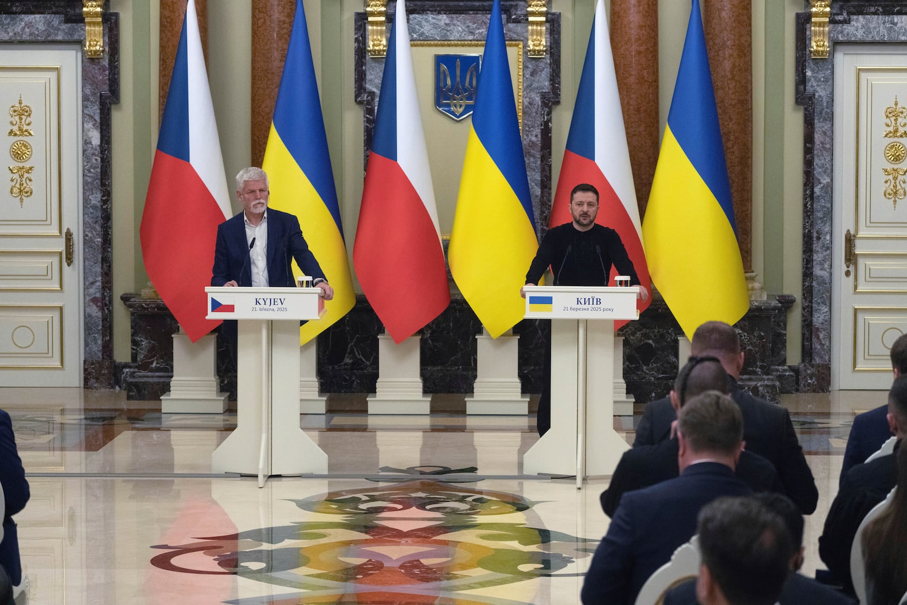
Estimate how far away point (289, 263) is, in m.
11.883
